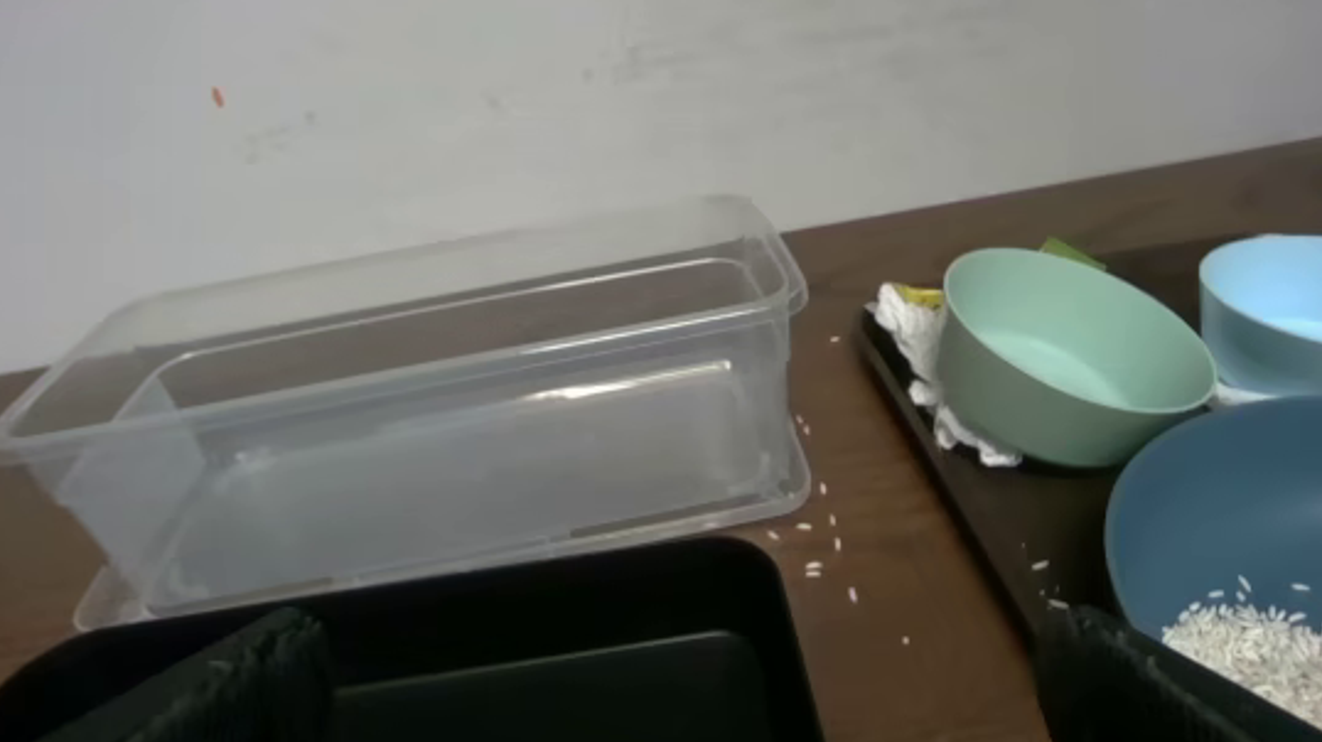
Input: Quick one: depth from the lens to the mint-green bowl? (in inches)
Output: 15.7 inches
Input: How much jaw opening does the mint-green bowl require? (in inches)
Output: 4.3 inches
